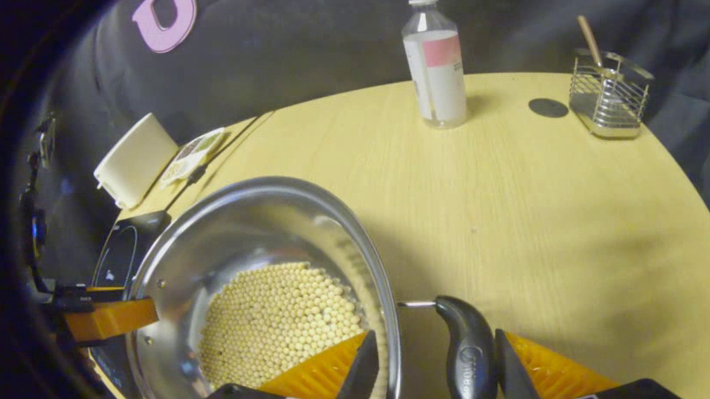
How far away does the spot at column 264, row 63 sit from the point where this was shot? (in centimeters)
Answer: 47.0
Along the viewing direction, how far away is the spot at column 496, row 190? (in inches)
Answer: 9.0
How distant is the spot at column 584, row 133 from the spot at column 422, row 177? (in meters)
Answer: 0.207
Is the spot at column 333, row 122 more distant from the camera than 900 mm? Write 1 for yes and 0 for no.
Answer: 0
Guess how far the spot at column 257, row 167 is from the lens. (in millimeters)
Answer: 416
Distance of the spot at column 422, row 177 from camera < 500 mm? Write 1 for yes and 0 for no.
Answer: 1
